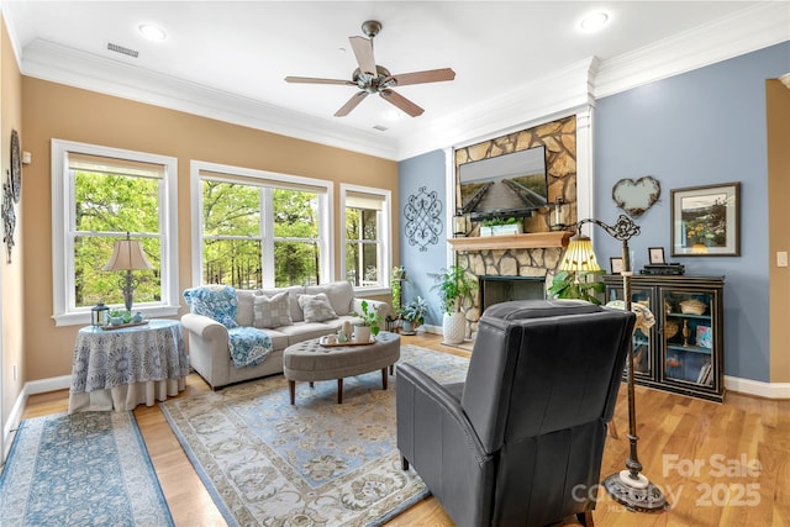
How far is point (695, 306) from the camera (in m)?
3.154
